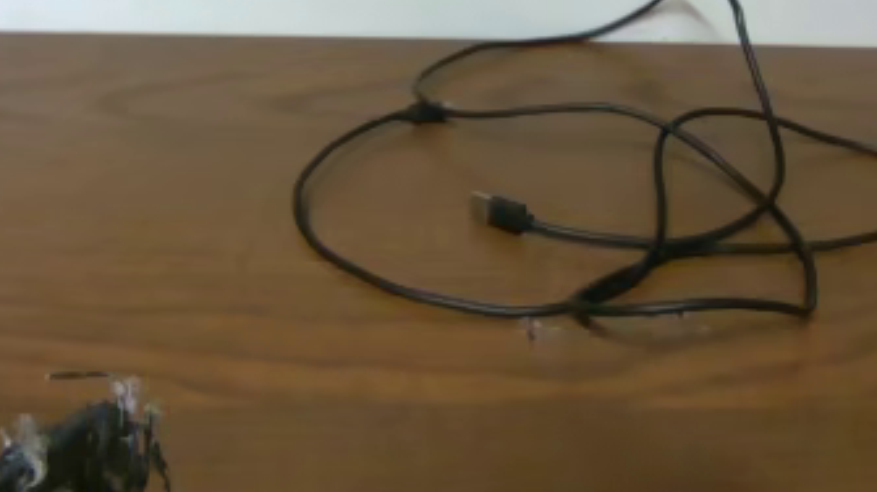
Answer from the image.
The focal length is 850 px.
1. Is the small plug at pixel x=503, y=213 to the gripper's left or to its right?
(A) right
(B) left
B
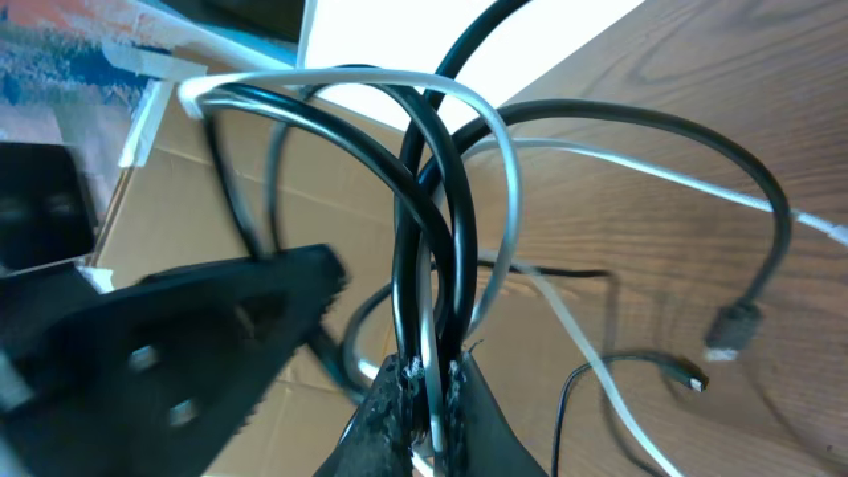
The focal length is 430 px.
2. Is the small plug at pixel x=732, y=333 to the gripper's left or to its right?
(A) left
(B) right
B
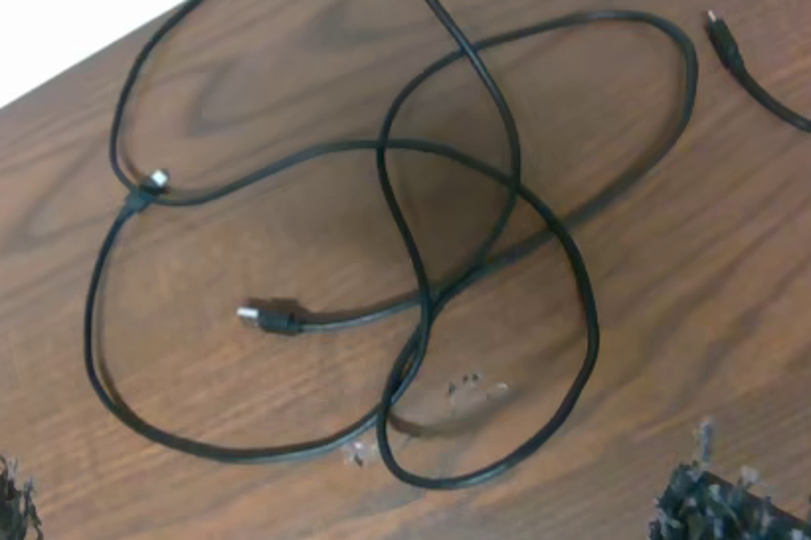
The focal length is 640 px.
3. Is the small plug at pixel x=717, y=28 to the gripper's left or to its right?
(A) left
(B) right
B
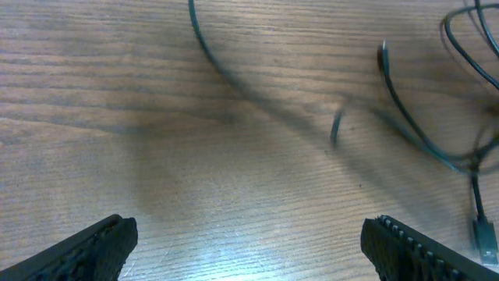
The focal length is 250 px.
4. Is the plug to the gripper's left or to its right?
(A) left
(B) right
B
